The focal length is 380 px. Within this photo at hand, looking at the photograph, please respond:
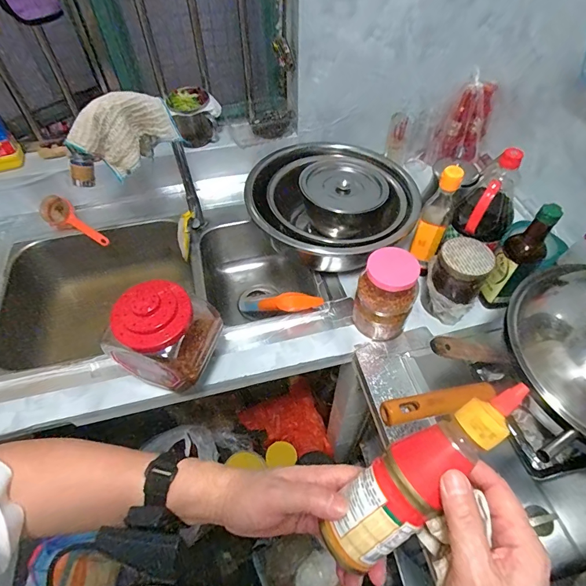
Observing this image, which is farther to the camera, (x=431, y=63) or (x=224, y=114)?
(x=224, y=114)

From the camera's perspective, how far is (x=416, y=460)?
27.3cm

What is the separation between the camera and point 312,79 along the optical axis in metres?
0.875

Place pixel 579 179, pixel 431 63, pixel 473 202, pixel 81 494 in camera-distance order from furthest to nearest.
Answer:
pixel 431 63 → pixel 579 179 → pixel 473 202 → pixel 81 494

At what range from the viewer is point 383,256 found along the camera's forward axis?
66.5cm

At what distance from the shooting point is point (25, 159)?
2.985 ft

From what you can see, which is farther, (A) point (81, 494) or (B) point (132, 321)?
(B) point (132, 321)

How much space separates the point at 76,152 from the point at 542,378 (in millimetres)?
876

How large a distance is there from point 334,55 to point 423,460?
858mm

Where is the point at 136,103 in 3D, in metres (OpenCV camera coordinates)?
(-0.278, -0.338, 0.676)

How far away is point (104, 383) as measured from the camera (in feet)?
2.332

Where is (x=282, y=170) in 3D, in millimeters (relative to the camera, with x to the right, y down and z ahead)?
(-26, -297, 918)

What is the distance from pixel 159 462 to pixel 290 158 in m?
0.767

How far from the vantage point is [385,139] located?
1.024 metres

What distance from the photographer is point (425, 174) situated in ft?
3.563

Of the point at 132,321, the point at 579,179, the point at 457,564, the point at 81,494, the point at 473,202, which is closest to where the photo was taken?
the point at 457,564

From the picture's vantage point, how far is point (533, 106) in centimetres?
85.9

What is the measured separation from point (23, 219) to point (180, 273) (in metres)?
0.414

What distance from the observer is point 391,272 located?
665mm

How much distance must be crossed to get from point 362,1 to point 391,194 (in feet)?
1.255

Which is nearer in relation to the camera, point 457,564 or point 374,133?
point 457,564

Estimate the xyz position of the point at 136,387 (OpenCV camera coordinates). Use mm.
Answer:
(-290, 176, 705)

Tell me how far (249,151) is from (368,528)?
3.002ft
